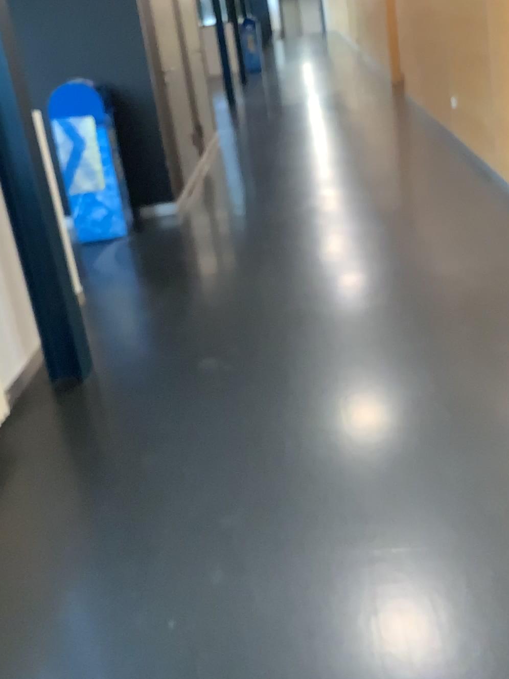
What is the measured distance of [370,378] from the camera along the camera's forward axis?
3.18 meters

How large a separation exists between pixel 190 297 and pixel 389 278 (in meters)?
1.03

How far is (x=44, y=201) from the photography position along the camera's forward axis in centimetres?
333

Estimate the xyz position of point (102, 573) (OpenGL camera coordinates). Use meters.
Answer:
(-0.42, -0.64, -2.31)

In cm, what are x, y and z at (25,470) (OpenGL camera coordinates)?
(-80, -46, -290)

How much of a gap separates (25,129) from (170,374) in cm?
117

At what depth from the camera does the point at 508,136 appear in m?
4.73

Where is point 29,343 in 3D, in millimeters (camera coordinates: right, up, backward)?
(-988, -18, -3604)

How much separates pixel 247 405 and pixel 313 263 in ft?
5.32

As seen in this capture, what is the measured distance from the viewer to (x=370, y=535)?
2.30 metres

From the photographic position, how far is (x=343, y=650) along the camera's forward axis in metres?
1.93

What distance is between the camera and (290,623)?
2.03 m

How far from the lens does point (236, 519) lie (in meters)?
2.45

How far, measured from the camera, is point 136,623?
2.11 metres

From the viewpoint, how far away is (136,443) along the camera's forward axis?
299 centimetres

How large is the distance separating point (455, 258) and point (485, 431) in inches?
70.0
